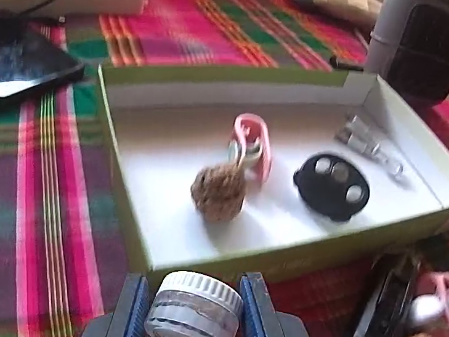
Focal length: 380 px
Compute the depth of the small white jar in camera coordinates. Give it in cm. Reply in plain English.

I'd say 10 cm.

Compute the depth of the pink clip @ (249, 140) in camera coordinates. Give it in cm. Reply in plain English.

I'd say 24 cm.

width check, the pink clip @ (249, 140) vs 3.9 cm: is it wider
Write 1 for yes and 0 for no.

0

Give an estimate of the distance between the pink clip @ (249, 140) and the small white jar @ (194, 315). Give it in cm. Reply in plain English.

My estimate is 16 cm.

